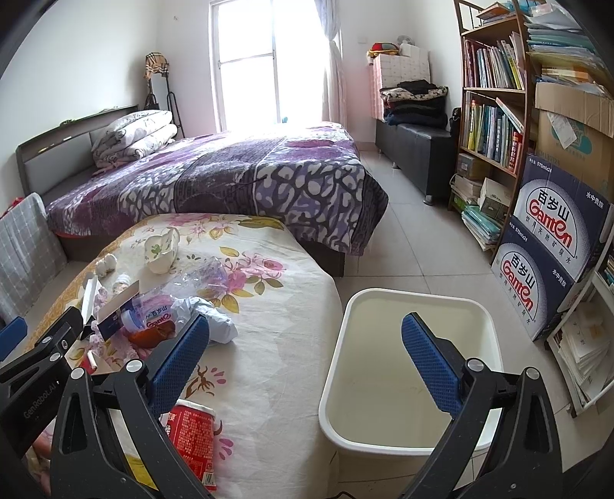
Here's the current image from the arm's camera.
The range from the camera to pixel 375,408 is 0.334 m.
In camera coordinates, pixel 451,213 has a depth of 1.096 m.
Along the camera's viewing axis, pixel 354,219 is 0.574 m out.
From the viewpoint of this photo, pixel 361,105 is 2.090 m away.
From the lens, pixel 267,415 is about 0.196 m away.
